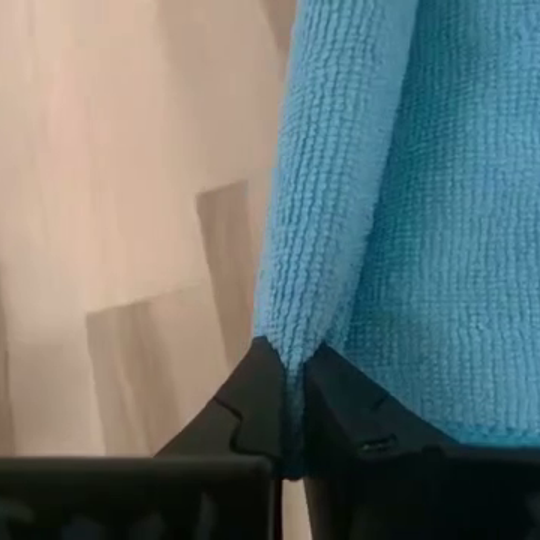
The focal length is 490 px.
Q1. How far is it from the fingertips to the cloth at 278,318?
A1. 0.4in.

